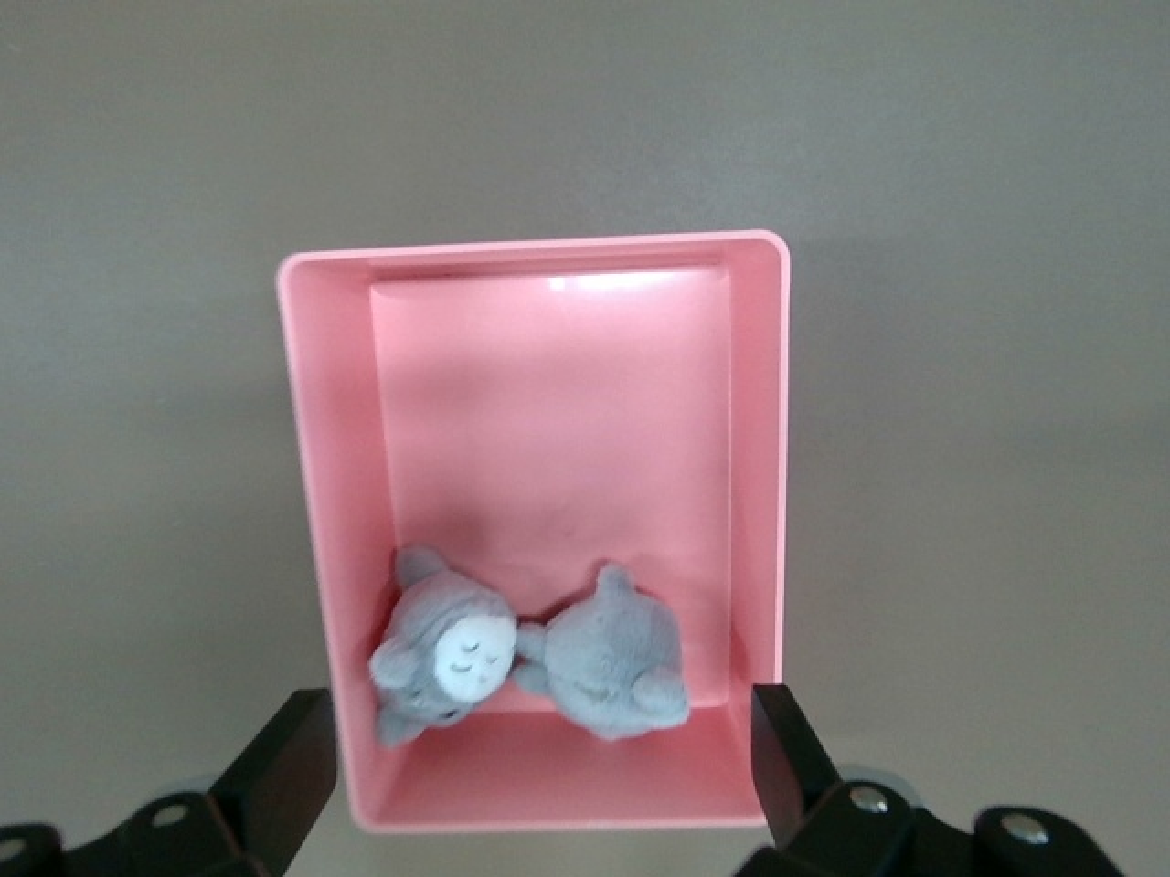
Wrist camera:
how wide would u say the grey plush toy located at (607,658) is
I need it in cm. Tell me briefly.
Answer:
Maybe 8.6 cm.
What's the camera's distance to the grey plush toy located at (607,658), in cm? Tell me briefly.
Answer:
40.8 cm.
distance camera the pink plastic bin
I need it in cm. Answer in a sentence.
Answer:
The pink plastic bin sits about 43.9 cm away.
